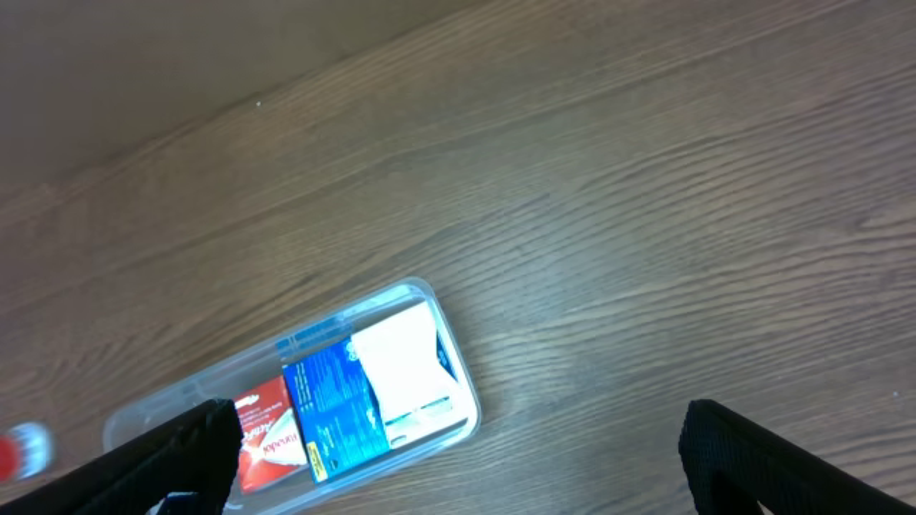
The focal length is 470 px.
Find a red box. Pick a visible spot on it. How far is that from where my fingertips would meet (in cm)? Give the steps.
Where the fingertips would meet: at (452, 426), depth ≈ 9.5 cm
Red box: at (272, 458), depth ≈ 43.4 cm
Ahead = object depth − fingertip depth = 43.4 − 9.5 = 33.9 cm
Right of the fingertips ≈ -17.0 cm
Down from the fingertips ≈ 15.6 cm
Distance = √(ahead² + right² + down²) = √(33.9² + (-17.0)² + 15.6²) = 41.0 cm
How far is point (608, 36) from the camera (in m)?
0.498
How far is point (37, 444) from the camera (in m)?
0.534
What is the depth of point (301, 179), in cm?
54.0
